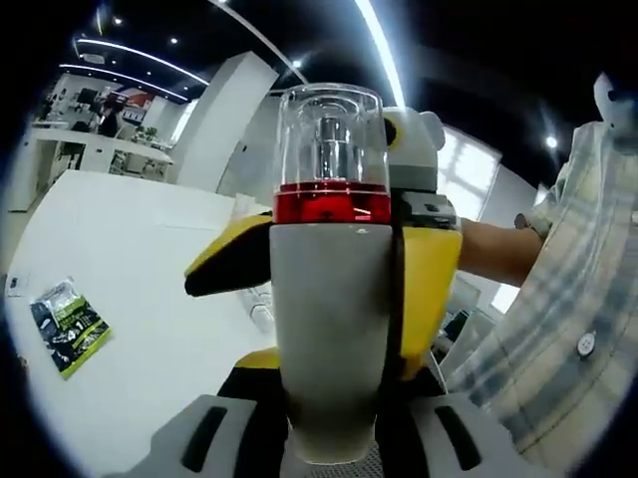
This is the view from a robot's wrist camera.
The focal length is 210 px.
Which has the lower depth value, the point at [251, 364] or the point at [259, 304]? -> the point at [251, 364]
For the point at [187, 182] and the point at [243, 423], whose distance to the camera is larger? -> the point at [187, 182]
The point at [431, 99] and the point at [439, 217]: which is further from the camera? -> the point at [431, 99]
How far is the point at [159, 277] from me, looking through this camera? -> 30.0 cm
